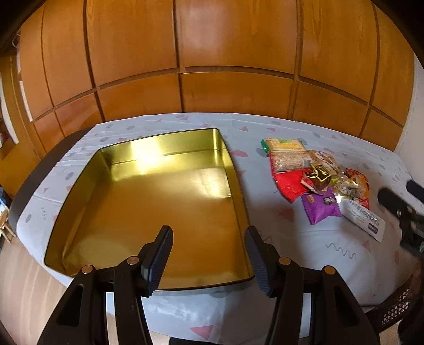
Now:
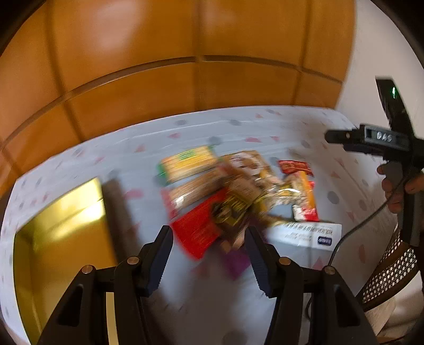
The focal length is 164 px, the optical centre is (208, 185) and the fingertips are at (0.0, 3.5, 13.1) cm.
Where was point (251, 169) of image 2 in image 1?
[329, 163]
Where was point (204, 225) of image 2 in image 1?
[297, 182]
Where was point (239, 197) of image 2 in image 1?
[324, 168]
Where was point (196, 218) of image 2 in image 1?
[291, 177]
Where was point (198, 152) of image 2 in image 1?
[292, 142]
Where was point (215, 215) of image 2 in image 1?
[308, 174]
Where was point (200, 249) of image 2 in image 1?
[294, 195]
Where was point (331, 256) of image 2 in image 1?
[376, 244]
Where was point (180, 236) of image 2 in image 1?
[279, 184]
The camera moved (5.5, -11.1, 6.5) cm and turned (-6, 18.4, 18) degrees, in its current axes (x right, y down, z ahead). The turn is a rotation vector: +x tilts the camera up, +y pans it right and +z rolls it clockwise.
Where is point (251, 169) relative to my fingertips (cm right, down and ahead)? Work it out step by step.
In image 1: (329, 163)
Lens distortion: too large to triangulate
Estimated depth ≈ 25.1 cm
Right of the camera ≈ 6.9 cm
Down from the camera ≈ -2.5 cm
From the fingertips = (right, down, depth) - fingertips = (6.9, -2.5, 25.1) - (0.0, 3.5, 13.1) = (6.9, -6.0, 12.0) cm
Between the fingers? no
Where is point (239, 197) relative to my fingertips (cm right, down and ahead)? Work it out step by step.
In image 1: (324, 168)
Lens distortion: too large to triangulate
Estimated depth ≈ 18.9 cm
Right of the camera = (x - centre x) * depth / focal length = (239 - 208) * 18.9 / 164 = 3.6 cm
Down from the camera = (y - centre y) * depth / focal length = (197 - 185) * 18.9 / 164 = 1.4 cm
From the fingertips = (right, down, depth) - fingertips = (3.6, 1.4, 18.9) - (0.0, 3.5, 13.1) = (3.6, -2.1, 5.8) cm
Between the fingers? no
